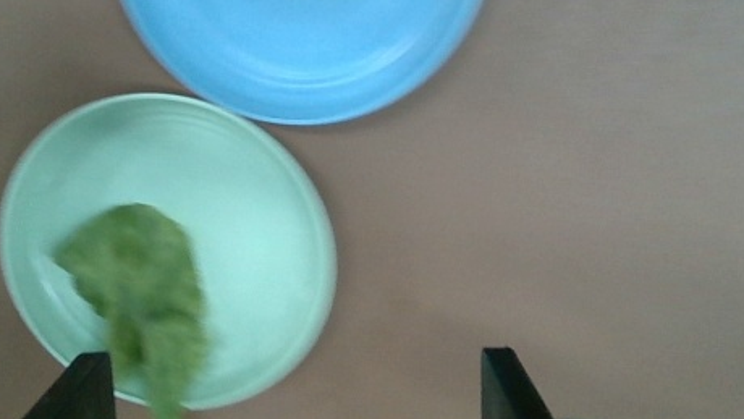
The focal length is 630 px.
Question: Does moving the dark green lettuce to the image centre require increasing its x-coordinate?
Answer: yes

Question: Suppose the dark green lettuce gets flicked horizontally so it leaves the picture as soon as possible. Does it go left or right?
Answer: left

